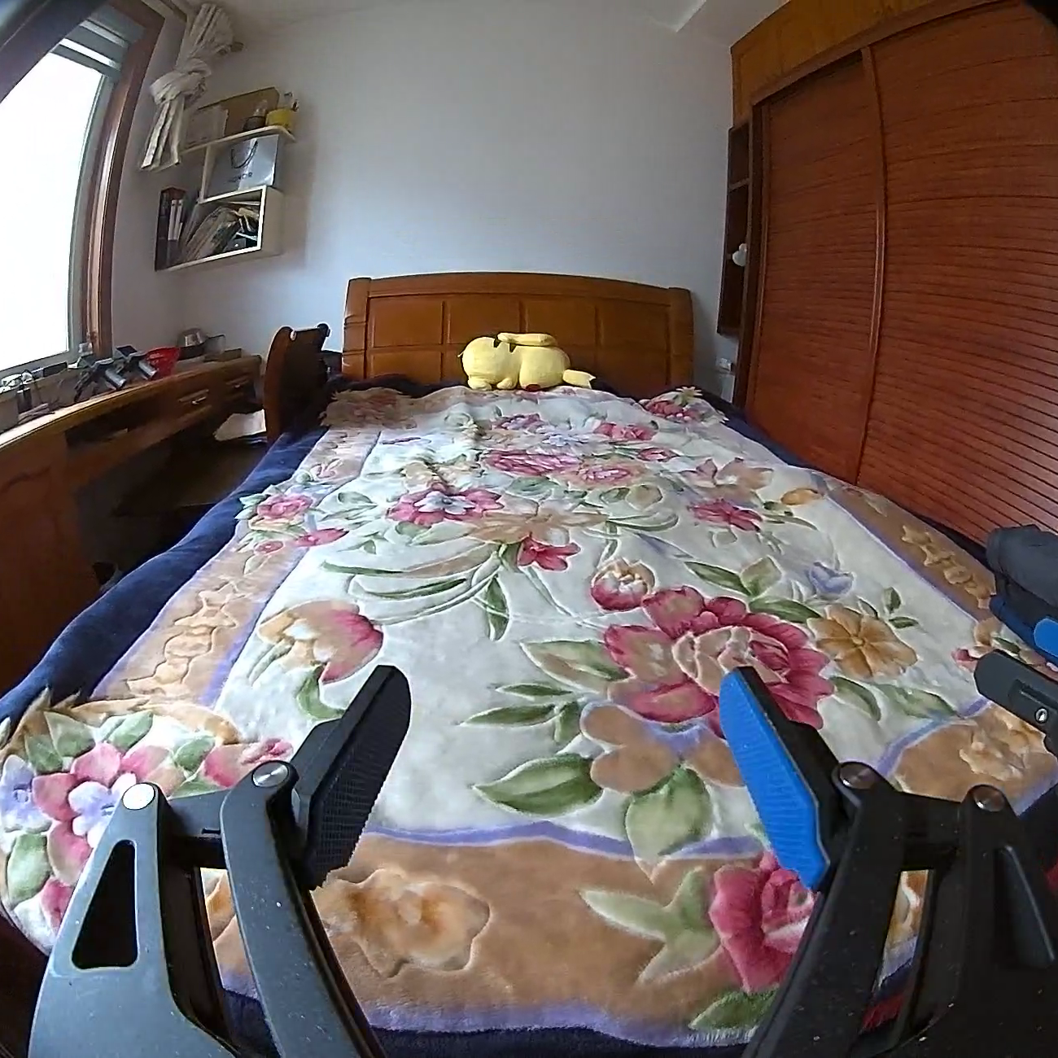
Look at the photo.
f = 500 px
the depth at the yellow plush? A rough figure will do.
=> Its depth is about 1600 millimetres.
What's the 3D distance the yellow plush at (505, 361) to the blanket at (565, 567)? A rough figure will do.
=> ~1146 millimetres
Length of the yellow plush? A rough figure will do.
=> around 368 millimetres
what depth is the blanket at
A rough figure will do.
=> Around 674 millimetres.
